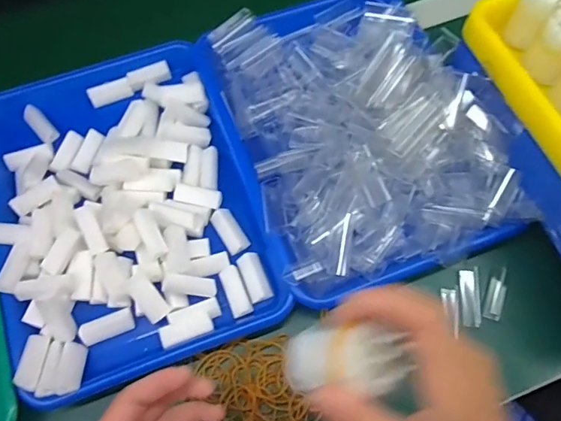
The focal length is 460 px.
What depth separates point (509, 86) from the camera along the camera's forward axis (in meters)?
0.41

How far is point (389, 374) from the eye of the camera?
0.23m

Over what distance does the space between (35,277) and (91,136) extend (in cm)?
15.6

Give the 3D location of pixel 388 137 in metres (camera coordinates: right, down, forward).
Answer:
(0.099, -0.067, 0.424)

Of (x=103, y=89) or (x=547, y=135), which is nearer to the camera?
(x=547, y=135)

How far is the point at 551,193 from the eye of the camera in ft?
1.31

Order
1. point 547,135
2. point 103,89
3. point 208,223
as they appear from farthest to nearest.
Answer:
point 103,89 → point 208,223 → point 547,135

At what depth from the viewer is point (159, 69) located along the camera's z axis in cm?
52.3

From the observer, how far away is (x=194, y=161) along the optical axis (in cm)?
47.7

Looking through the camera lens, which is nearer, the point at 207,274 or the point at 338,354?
the point at 338,354

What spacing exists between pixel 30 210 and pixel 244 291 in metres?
0.22

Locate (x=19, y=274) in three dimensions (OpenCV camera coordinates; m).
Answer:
(-0.236, 0.058, 0.417)

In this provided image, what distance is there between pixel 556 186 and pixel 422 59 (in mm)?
170

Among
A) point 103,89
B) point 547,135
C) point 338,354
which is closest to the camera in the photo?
point 338,354

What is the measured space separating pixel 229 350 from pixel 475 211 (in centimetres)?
26.0

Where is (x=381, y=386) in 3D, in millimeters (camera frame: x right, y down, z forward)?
(52, 89, 232)

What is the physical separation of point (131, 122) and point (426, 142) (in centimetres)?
29.5

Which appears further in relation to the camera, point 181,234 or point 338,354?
point 181,234

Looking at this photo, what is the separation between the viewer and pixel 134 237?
0.42 m

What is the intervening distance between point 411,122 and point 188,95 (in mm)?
235

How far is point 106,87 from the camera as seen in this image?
0.52m

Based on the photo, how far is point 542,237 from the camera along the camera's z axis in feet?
1.46

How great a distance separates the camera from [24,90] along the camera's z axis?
50.2 cm
